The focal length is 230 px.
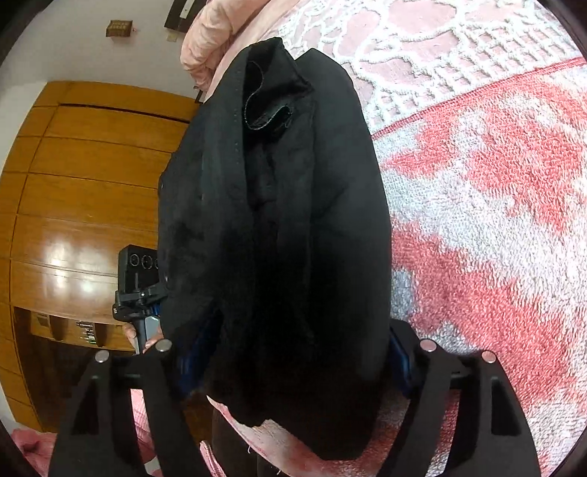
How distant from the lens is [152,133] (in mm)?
1683

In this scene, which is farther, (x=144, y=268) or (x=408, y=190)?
(x=144, y=268)

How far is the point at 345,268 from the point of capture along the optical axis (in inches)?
3.39

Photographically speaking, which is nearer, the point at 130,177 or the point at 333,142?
the point at 333,142

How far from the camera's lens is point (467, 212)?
0.071m

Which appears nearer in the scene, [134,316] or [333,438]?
[333,438]

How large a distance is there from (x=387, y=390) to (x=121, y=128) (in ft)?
7.862

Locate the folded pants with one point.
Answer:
(279, 228)

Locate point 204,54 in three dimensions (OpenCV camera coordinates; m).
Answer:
(-0.426, -0.887, 0.788)

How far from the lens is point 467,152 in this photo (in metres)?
0.071

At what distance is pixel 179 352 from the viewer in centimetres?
6.8

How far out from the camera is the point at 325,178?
9.2cm

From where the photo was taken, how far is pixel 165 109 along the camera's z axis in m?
1.757

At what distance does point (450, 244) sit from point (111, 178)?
215.0 centimetres

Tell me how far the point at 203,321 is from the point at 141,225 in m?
1.906

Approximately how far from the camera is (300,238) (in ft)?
0.302

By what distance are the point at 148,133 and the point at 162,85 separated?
1.915 feet

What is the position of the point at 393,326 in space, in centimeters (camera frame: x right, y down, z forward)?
(4.0, 3.5, 8.2)
